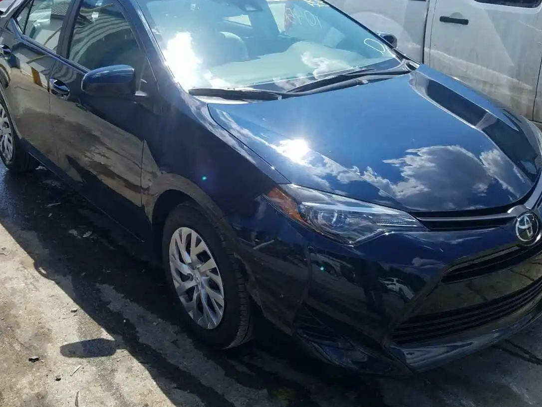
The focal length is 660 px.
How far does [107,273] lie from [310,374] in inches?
62.5

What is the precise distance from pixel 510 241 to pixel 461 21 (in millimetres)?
3260

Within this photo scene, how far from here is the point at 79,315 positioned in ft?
12.1

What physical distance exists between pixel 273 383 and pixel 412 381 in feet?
2.10

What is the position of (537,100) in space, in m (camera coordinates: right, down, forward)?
(2.03, -0.79, 5.06)

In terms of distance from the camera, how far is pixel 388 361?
8.67 ft

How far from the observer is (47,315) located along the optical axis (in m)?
3.70

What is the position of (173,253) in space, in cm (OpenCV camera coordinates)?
(-49, 25, 337)

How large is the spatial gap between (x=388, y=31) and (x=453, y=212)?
383 cm

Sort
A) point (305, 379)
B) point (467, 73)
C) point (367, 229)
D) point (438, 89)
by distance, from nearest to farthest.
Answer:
point (367, 229)
point (305, 379)
point (438, 89)
point (467, 73)

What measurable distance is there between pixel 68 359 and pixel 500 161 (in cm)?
229

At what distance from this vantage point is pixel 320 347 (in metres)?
2.71

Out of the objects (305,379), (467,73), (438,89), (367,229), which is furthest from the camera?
(467,73)

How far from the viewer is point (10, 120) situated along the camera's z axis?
540cm

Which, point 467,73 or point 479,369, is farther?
point 467,73

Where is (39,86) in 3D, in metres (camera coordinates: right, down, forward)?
(-1.61, -0.81, 4.58)

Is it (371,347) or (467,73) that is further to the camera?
(467,73)

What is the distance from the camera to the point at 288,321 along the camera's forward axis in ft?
9.07

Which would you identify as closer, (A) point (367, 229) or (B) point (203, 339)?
(A) point (367, 229)

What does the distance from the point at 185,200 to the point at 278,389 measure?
3.23 ft

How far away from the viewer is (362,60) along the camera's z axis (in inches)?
159

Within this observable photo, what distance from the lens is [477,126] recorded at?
11.0ft

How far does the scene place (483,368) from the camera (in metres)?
3.16
